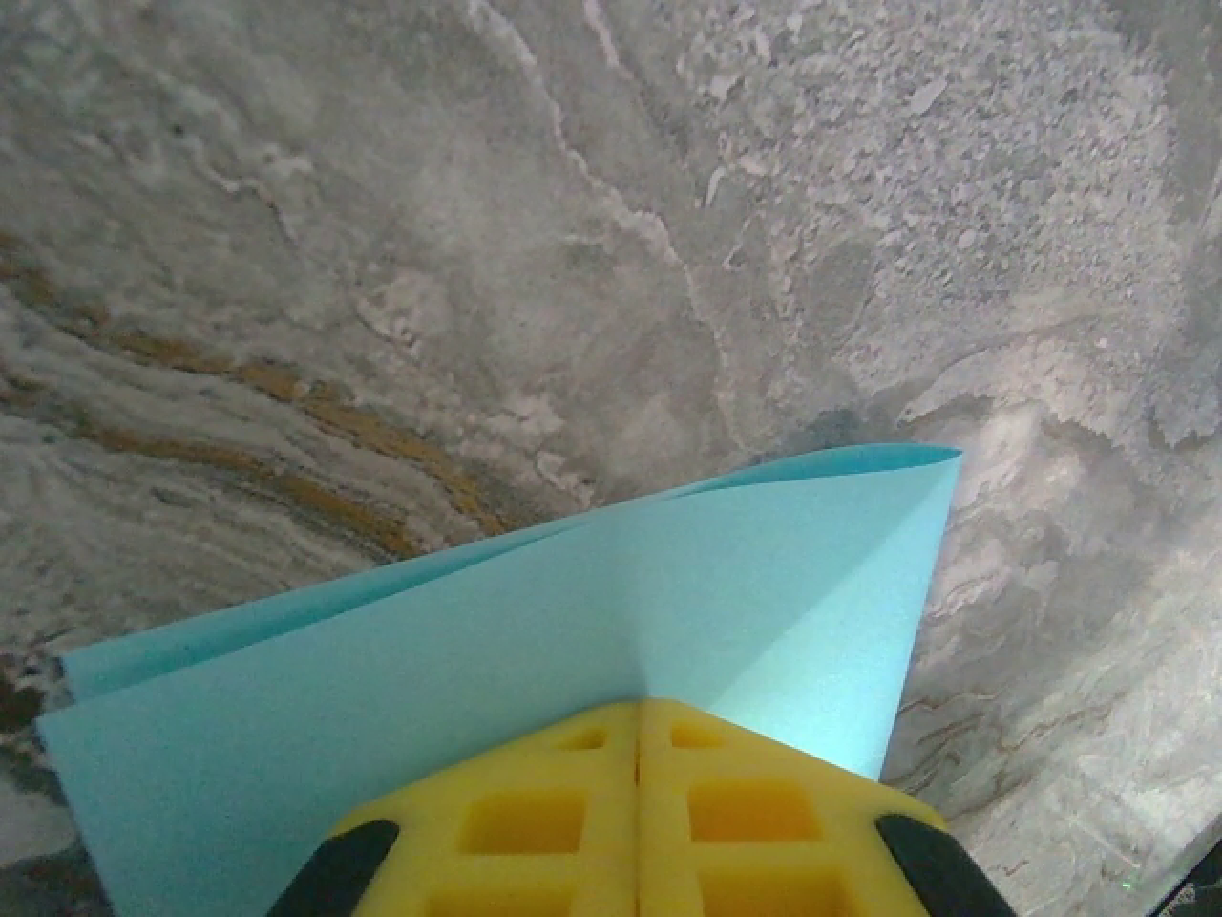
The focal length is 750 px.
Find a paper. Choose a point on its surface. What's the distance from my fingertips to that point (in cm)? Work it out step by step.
Where the fingertips would meet: pixel (630, 741), depth ≈ 9.3 cm
Paper: pixel (753, 597), depth ≈ 9.5 cm
Forward = object depth - fingertip depth = 9.5 - 9.3 = 0.2 cm
Right of the fingertips ≈ 1.5 cm
Down from the fingertips ≈ -1.8 cm
Distance = √(forward² + right² + down²) = √(0.2² + 1.5² + (-1.8)²) = 2.4 cm
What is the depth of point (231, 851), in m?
0.067
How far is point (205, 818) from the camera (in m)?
0.065
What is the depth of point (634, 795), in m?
0.067
